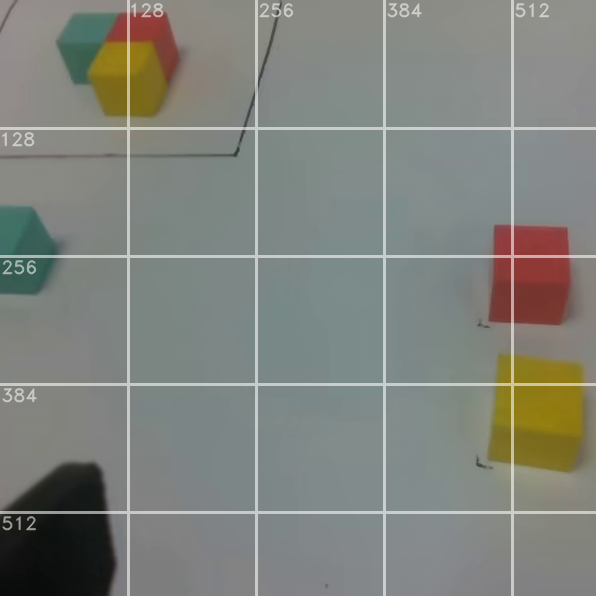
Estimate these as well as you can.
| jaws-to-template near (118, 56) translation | Left: 0.140 m, then up: 0.034 m, then forward: 0.422 m. |
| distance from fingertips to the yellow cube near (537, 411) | 0.222 m. |
